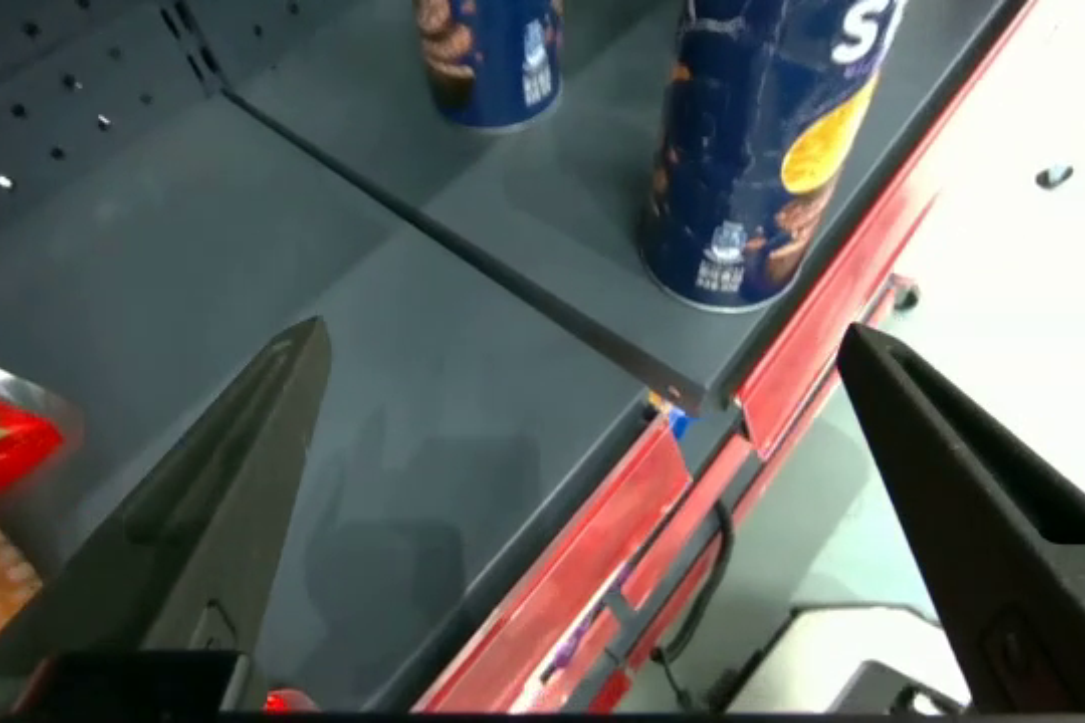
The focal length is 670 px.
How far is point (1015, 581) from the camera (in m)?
0.09
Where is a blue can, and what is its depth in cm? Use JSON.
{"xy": [778, 59], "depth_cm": 17.6}
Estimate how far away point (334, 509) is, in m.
0.23
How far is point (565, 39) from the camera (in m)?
0.36
